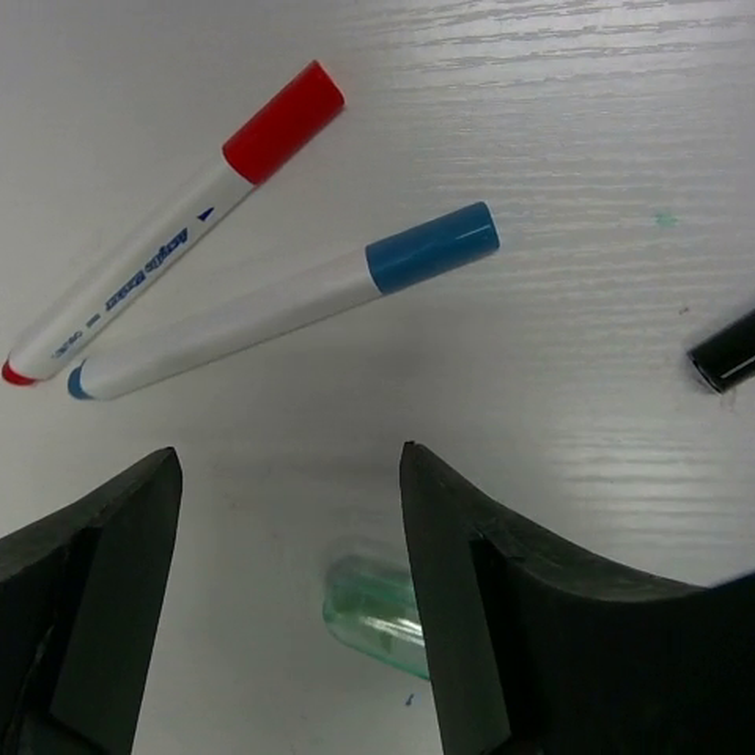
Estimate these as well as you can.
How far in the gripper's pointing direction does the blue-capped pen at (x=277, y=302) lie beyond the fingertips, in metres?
0.040 m
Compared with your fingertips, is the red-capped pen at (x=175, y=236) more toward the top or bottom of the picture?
top
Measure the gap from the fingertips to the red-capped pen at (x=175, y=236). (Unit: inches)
2.6 in
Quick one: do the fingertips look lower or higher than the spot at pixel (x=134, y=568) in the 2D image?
higher
